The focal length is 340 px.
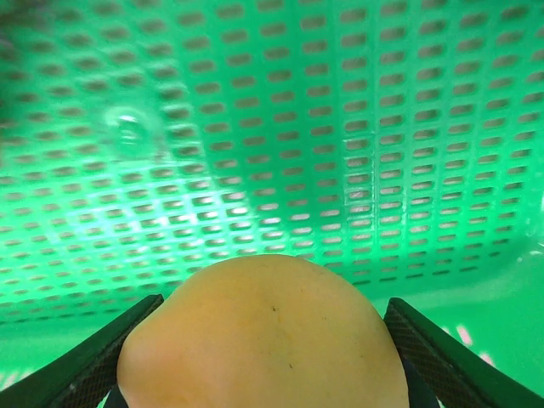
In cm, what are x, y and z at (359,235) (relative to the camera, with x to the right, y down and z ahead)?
(3.7, 1.4, 13.7)

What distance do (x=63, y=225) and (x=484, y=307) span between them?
18.6 cm

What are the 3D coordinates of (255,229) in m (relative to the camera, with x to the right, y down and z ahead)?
(-0.006, 0.011, 0.135)

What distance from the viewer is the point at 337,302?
0.08 meters

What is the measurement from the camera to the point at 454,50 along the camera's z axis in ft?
0.33

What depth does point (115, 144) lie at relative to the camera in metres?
0.12

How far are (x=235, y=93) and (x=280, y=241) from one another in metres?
0.06

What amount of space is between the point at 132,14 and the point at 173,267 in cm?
9.6

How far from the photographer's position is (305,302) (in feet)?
0.27

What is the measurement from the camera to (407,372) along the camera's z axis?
0.281ft

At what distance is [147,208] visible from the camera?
13.0cm

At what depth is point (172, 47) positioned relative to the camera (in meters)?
0.10

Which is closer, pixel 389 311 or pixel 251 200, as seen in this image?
pixel 389 311

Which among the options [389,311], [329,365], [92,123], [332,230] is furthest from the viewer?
[332,230]

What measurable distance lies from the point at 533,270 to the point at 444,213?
0.166 ft

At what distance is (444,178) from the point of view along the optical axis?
0.12 m

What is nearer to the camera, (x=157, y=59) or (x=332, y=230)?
(x=157, y=59)

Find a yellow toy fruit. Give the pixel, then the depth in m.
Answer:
(264, 341), 0.073 m
